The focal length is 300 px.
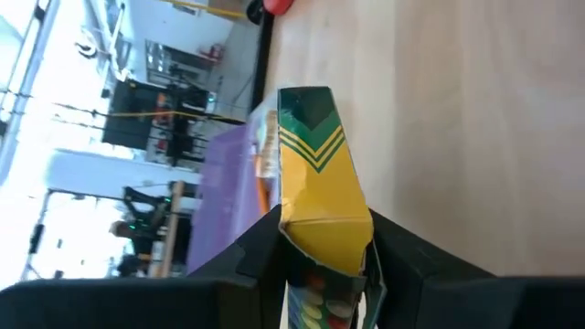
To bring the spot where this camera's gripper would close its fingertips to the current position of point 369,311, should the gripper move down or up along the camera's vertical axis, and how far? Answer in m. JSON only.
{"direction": "down", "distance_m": 0.025}

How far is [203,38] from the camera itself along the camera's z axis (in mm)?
4993

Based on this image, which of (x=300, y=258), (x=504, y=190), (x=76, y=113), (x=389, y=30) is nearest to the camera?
(x=300, y=258)

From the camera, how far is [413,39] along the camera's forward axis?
193 millimetres

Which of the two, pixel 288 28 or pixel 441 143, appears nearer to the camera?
pixel 441 143

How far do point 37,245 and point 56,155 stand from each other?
1.019 meters

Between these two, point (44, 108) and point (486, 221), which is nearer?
point (486, 221)

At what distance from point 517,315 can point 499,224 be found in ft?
0.338

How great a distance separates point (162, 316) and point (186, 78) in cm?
551.8

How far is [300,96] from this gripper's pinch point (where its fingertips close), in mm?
55

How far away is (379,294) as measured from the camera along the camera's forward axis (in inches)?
3.15

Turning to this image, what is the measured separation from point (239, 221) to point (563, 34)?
327 millimetres

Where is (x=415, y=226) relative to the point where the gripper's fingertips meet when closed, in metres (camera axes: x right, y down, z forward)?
(0.056, 0.013, 0.051)

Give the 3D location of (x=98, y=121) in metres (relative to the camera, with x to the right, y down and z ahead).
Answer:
(-2.543, -0.594, 3.797)

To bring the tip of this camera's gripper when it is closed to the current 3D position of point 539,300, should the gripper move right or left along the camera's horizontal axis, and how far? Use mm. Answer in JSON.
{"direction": "right", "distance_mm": 20}

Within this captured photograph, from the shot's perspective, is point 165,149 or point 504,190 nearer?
point 504,190

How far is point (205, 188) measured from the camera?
486 mm

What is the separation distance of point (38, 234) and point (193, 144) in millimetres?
1978

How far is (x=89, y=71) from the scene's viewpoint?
3910 millimetres

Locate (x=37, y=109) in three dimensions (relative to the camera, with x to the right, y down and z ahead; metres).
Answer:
(-2.970, -0.668, 3.384)

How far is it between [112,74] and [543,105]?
5.352 m

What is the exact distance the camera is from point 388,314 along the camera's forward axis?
0.251 feet

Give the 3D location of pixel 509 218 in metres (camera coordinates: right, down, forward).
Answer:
(0.088, 0.021, 0.119)

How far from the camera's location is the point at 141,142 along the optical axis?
10.841 ft

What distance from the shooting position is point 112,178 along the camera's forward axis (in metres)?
3.535

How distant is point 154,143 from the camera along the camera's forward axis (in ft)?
11.027

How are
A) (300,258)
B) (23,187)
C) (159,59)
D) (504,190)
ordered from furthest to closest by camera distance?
1. (159,59)
2. (23,187)
3. (504,190)
4. (300,258)
